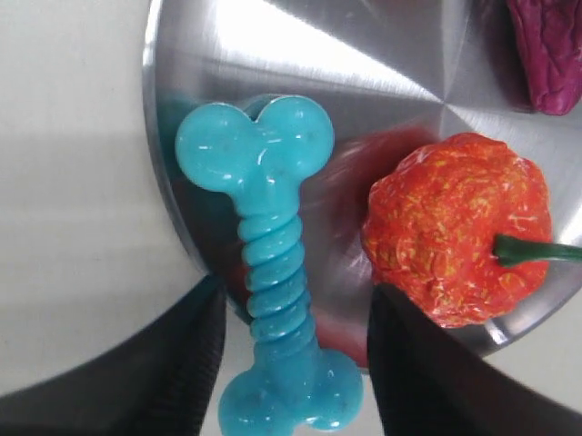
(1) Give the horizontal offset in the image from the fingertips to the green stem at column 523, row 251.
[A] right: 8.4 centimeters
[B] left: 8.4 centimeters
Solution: A
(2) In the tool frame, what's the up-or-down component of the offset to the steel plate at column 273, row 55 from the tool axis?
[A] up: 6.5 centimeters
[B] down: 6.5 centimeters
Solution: A
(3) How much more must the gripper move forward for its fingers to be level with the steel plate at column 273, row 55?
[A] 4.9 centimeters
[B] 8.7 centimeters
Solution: B
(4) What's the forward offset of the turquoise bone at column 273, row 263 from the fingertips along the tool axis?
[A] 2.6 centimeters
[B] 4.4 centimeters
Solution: B
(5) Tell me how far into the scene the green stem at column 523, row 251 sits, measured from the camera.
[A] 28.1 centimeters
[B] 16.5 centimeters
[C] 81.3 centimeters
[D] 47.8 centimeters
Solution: B
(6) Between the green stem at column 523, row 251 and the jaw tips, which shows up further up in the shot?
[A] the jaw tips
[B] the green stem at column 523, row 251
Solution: B
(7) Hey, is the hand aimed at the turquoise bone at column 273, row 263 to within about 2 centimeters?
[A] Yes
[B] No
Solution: A
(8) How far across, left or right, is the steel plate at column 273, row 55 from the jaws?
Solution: left: 0.7 centimeters
